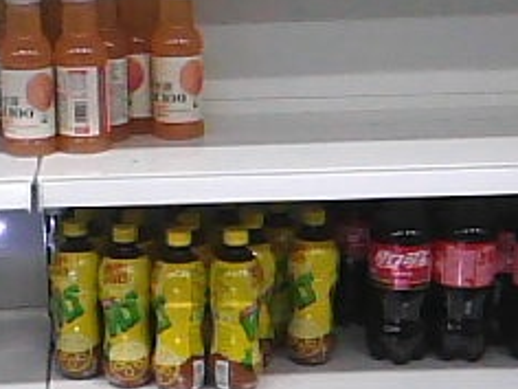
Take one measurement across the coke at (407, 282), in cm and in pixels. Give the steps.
Actual size ≈ 7.2 cm
Edges: (370, 280), (429, 284)
Size in pixels = √((429 - 370)² + (284 - 280)²) = 59 px
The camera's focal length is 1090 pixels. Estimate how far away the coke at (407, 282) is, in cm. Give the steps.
Distance = focal length × actual size / size in pixels = 1090 × 7.2 / 59 = 133.0 cm
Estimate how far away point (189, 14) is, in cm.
132.9
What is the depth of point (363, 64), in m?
1.490
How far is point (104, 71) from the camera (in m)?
1.275
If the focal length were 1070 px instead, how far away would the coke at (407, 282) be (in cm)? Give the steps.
Distance = focal length × actual size / size in pixels = 1070 × 7.2 / 59 = 130.6 cm
